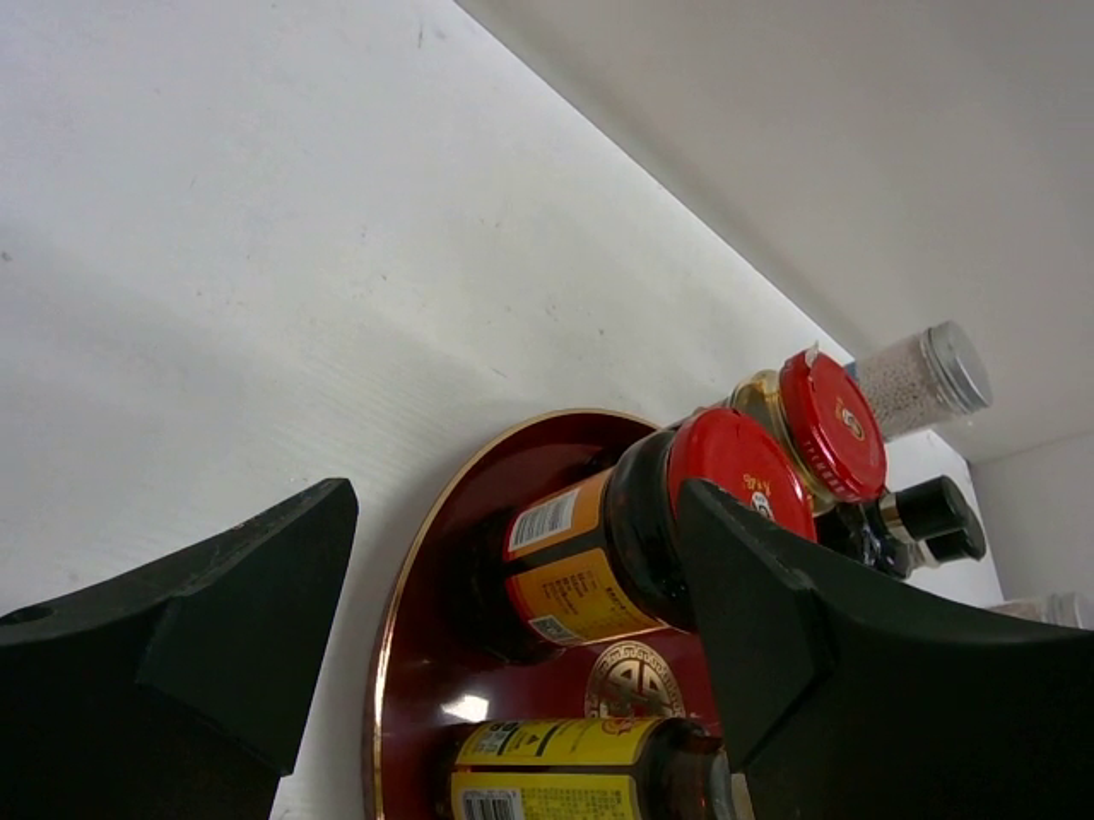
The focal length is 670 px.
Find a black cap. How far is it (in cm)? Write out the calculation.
Location: (932, 508)
Edge pixels: (902, 519), (963, 498)
Apparent span = sqrt((963 - 902)^2 + (519 - 498)^2) = 65 px
True span: about 2.9 cm
Depth = focal length * true span / apparent span = 670 * 2.9 / 65 = 29.9 cm
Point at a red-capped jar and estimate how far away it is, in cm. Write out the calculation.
Location: (578, 568)
Edge pixels: (589, 479), (672, 626)
Apparent span = sqrt((672 - 589)^2 + (626 - 479)^2) = 169 px
True span: about 5.4 cm
Depth = focal length * true span / apparent span = 670 * 5.4 / 169 = 21.4 cm
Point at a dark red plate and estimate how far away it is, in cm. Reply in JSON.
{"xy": [431, 684], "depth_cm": 25.4}
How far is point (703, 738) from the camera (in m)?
0.189
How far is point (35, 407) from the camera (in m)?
0.211
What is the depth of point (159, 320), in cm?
24.7
